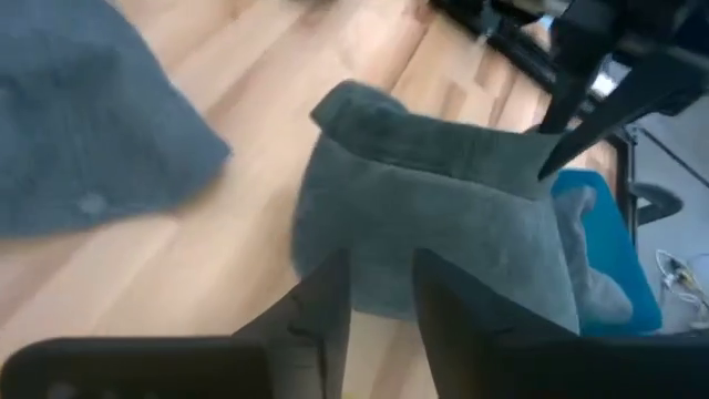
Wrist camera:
Of the pair the point at (x=139, y=80) and the held hat at (x=431, y=222), the one farther out is the point at (x=139, y=80).
Seen from the camera, the point at (x=106, y=297) lies at a depth of 9.8 inches.
The range from the camera to the point at (x=139, y=19) is 13.3 inches.
In camera coordinates, the point at (x=307, y=65) has a depth of 15.8 inches.
